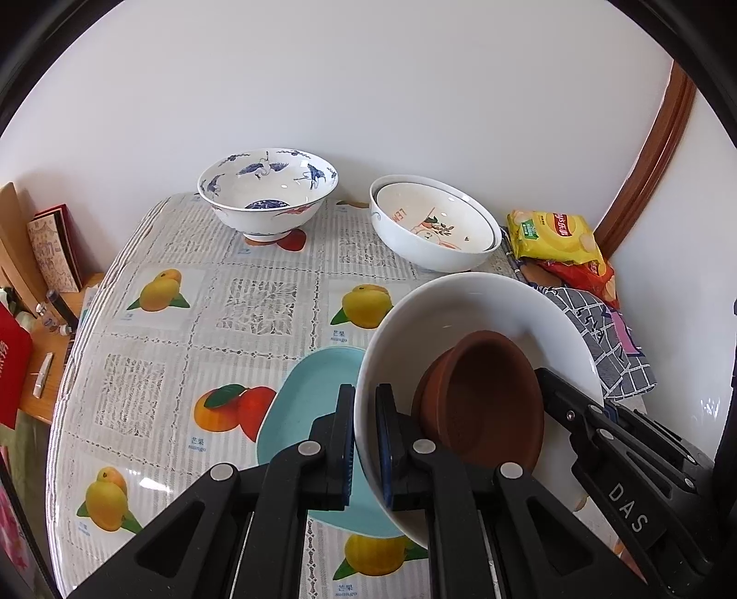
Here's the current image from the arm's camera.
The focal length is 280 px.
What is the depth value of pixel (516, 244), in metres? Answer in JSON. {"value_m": 0.418}
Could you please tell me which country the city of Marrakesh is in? Marrakesh is in Morocco.
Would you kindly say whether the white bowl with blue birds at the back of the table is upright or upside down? The white bowl with blue birds is upright.
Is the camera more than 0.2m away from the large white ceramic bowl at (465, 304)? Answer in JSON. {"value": false}
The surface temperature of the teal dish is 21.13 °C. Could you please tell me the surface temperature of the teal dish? 21.13 °C
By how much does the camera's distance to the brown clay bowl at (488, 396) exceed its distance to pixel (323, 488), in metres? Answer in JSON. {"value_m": 0.058}
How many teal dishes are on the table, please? There is one teal dish on the table.
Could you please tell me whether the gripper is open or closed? Nearly closed, with a small gap
